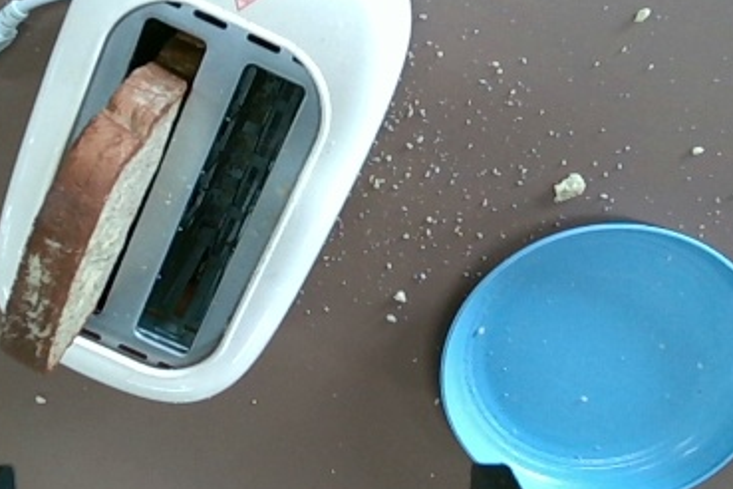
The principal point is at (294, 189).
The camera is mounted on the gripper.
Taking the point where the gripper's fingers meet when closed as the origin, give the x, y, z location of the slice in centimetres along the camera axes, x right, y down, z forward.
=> -4.9, -6.7, 7.6
